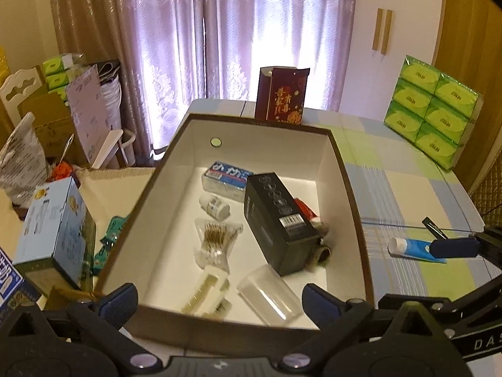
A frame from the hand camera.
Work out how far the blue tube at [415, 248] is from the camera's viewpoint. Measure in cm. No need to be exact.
33 cm
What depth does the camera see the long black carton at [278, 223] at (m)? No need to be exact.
0.29 m
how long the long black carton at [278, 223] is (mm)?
131 mm
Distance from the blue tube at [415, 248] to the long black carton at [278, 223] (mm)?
253 mm
